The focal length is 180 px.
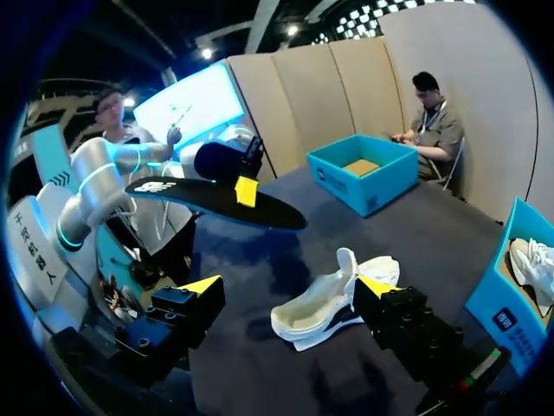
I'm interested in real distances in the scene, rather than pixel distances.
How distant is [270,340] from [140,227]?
0.878 meters

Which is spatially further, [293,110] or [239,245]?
[293,110]

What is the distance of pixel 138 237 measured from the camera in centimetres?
74.4

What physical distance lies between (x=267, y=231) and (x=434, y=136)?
1288mm

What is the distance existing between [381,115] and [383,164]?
2046mm

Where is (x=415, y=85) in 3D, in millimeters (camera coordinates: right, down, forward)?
(899, -914, 824)

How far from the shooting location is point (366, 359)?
239 mm

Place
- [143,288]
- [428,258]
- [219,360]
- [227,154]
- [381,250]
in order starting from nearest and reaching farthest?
[227,154] < [219,360] < [428,258] < [381,250] < [143,288]

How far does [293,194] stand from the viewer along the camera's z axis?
2.687 feet

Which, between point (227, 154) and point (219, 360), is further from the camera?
point (219, 360)

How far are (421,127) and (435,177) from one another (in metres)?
0.404

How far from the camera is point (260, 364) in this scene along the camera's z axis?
29.0 cm

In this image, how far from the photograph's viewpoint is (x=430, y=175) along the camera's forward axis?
3.443 feet

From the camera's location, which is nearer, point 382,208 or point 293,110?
point 382,208

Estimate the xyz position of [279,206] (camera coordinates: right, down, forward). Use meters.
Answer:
(-0.014, -0.009, 0.244)

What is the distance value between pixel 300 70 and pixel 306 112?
59.4 cm

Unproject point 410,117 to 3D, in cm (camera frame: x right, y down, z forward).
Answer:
(173.4, -136.7, 191.5)

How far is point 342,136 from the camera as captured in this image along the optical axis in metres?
2.339

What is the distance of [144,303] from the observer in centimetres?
157.4

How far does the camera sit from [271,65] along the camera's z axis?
1.685m

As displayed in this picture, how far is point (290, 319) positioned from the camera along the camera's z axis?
31.6cm

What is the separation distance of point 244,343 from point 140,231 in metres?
0.830

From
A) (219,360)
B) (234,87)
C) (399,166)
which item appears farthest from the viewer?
(234,87)
